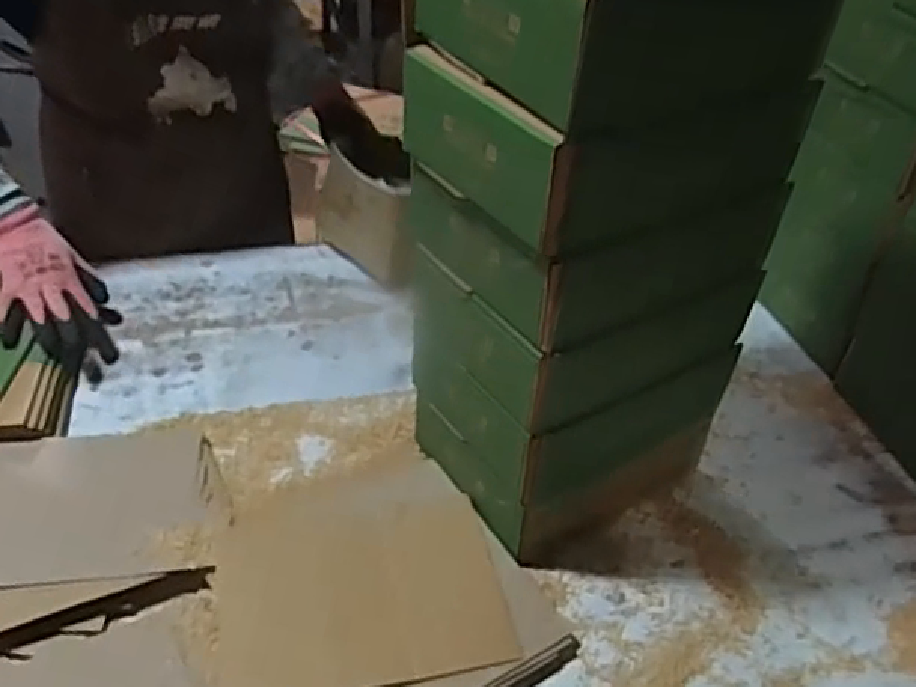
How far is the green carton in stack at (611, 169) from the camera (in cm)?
66.7
